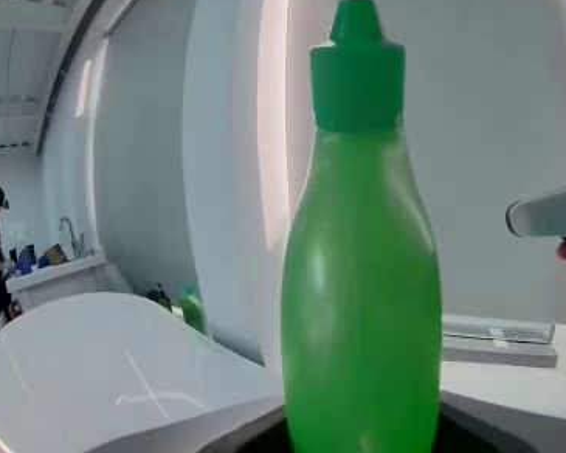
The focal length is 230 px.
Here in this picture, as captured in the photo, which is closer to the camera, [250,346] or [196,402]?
[196,402]

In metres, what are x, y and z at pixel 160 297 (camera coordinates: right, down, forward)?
(-0.593, 0.306, 1.086)

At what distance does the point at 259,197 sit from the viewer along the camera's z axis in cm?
58.8

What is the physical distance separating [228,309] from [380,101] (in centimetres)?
60.8

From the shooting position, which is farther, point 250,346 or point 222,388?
point 250,346

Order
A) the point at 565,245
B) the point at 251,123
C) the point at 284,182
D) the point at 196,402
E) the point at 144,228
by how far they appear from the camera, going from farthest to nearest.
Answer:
1. the point at 144,228
2. the point at 284,182
3. the point at 251,123
4. the point at 196,402
5. the point at 565,245

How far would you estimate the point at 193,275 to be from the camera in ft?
3.143

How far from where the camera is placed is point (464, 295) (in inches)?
15.14

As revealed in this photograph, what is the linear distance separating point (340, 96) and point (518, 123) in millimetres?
515

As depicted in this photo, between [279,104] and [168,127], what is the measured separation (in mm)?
562

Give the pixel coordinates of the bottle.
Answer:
[362,301]

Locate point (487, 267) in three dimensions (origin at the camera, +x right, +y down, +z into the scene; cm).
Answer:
(41.4, 6.8, 35.5)

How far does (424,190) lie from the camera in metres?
0.436

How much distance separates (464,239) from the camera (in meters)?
0.386

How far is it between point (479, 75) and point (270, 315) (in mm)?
744

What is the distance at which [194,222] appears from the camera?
0.629 m

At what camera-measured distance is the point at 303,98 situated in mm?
604

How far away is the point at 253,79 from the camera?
56.5cm
